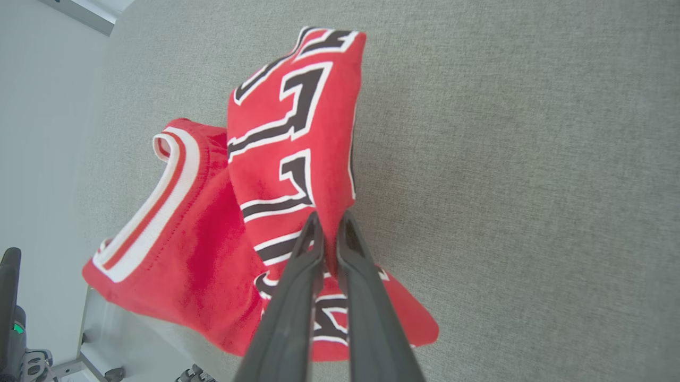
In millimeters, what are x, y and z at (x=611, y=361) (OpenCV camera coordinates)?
(141, 88, 123)

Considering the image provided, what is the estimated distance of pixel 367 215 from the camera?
181mm

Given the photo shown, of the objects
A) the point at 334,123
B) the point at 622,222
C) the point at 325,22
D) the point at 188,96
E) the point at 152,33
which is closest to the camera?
the point at 334,123

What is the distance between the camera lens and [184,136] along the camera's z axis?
0.537 feet

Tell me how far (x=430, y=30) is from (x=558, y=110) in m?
0.097

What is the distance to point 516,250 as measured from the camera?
5.67 inches

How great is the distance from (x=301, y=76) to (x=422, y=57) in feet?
0.395

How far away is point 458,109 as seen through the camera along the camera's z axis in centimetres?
16.4

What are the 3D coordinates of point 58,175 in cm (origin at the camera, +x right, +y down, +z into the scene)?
(-74.2, -3.7, 66.0)

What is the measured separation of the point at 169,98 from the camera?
299 millimetres

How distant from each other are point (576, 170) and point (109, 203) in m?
0.500

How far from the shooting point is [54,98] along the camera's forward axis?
627mm

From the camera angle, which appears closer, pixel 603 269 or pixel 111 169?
pixel 603 269

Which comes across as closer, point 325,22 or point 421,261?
point 421,261

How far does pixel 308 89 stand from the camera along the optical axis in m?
0.093

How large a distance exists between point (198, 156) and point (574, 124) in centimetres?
21.7

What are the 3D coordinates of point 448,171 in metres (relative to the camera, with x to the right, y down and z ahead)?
(0.069, -0.012, 0.162)

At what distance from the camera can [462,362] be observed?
0.504 feet

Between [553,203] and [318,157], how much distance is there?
0.442ft

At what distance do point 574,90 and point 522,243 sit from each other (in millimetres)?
91

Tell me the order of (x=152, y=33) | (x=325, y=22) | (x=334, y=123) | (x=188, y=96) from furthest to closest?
(x=152, y=33)
(x=188, y=96)
(x=325, y=22)
(x=334, y=123)

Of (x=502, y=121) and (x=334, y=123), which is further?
(x=502, y=121)

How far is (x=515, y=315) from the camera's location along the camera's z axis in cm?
14.2
